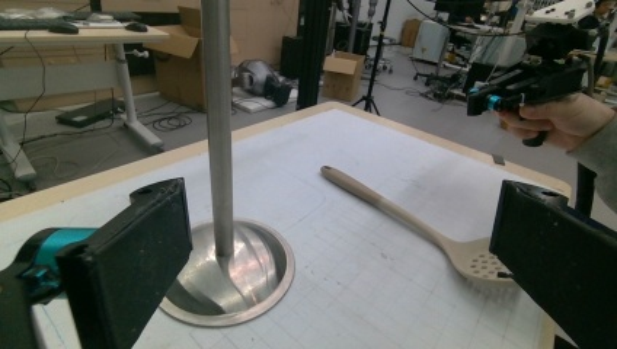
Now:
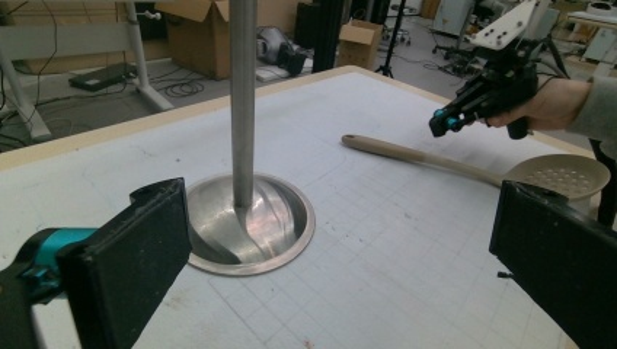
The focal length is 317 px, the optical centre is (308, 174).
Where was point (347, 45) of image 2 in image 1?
[330, 75]
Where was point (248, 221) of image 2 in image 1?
[230, 270]
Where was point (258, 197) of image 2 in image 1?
[240, 243]
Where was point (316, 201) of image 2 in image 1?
[296, 245]
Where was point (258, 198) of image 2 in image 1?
[240, 245]
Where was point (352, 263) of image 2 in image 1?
[330, 308]
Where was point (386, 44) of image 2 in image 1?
[368, 73]
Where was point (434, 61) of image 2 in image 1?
[415, 88]
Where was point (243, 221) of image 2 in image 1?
[226, 270]
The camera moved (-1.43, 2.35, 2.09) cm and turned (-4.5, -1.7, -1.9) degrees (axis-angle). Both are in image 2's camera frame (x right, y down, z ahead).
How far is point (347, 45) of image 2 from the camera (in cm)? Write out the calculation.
Match in image 1: (330, 75)
Lens distortion: small
With the camera's turn undone = (330, 75) rotated by (4.5, 1.7, 1.9) degrees = (344, 48)
Disparity in x = 344 - 347 = -3 px, too small to triangulate
Depth ≈ 272.4 cm
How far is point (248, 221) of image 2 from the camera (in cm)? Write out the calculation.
Match in image 1: (230, 270)
Lens distortion: small
With the camera's turn undone = (230, 270) rotated by (4.5, 1.7, 1.9) degrees = (239, 240)
Disparity in y = 240 - 221 = 19 px
Pixels from centre = 240 - 174 = 66 px
Depth = (focal length · move down - pixels from centre · move ahead) / disparity = (317 · 2.35 - 66 · 2.09) / 19 = (744.95 - 137.94) / 19 = 607.01 / 19 = 31.9 cm
